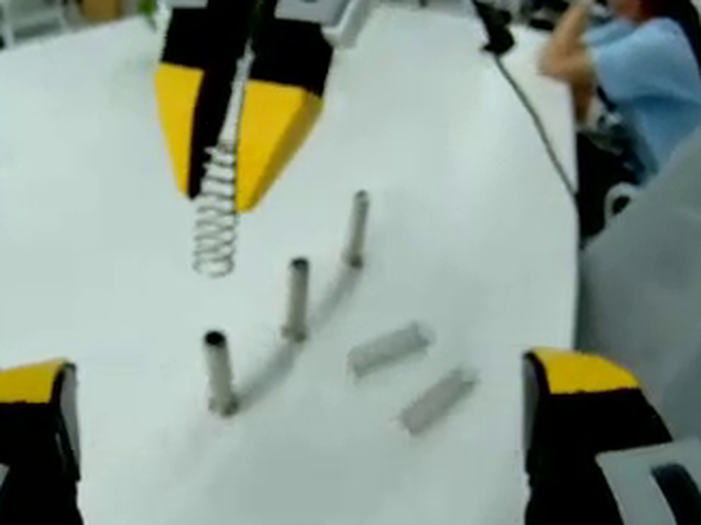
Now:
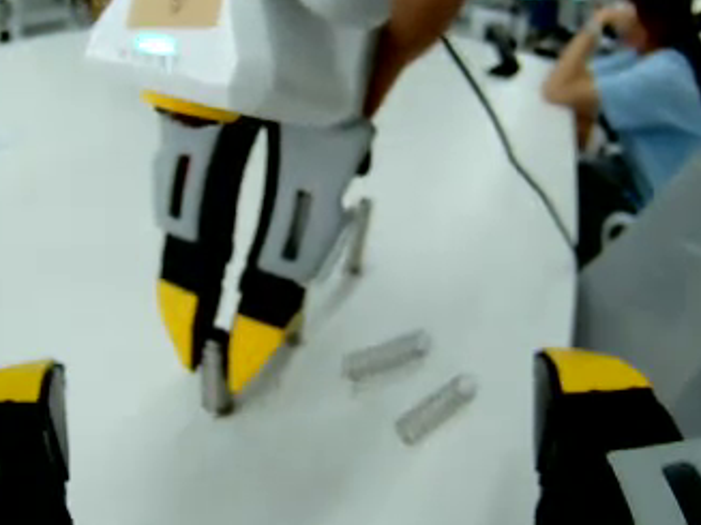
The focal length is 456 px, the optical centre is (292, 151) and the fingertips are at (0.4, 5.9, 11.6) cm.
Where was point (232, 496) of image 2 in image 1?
[240, 494]
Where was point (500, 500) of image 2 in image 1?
[503, 492]
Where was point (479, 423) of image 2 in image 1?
[482, 411]
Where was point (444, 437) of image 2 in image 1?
[449, 427]
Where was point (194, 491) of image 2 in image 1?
[202, 491]
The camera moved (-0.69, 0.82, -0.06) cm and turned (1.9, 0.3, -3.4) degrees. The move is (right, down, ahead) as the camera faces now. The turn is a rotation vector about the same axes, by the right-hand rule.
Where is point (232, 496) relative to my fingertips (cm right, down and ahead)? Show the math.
Same point in image 1: (240, 494)
Lens distortion: too large to triangulate
Estimated depth: about 16.1 cm
Right of the camera: about -2.7 cm
Down from the camera: about 15.5 cm
Offset = (right, down, depth) - fingertips = (-2.7, 15.5, 16.1) - (0.4, 5.9, 11.6) = (-3.1, 9.6, 4.5) cm
If I closed now, would that point be between the fingertips? no
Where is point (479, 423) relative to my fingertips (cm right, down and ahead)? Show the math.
Same point in image 1: (482, 411)
Lens distortion: large, but it has little effect on this depth
With the camera's turn undone = (482, 411) rotated by (-1.9, -0.3, 3.4) degrees = (467, 442)
Parallax in y = 442 - 423 = 19 px
Pixels from centre = 442 - 151 = 291 px
Depth = (focal length * move down - pixels from centre * move ahead) / parallax = (456 * 0.82 - 291 * (-0.06)) / 19 = (373.92 - (-17.46)) / 19 = 391.38 / 19 = 20.6 cm
Right of the camera: about 10.4 cm
Down from the camera: about 15.1 cm
Offset = (right, down, depth) - fingertips = (10.4, 15.1, 20.6) - (0.4, 5.9, 11.6) = (10.0, 9.2, 9.0) cm
If I closed now, would that point be between the fingertips? no
